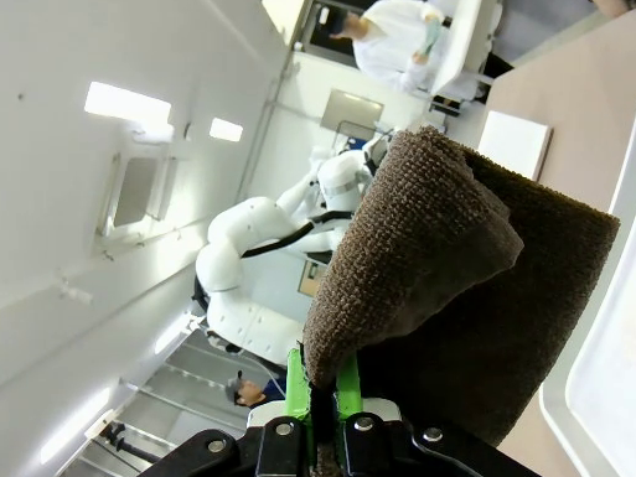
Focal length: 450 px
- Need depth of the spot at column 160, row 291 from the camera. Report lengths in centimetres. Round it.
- Estimated at 409cm.
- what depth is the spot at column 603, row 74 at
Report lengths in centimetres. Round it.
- Looks like 50cm.
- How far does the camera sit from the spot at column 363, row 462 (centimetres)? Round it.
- It's 9cm away.
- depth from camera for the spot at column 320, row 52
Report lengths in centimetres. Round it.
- Its depth is about 591cm.
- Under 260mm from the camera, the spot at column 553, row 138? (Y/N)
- N.
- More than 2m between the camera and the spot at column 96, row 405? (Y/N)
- Y.
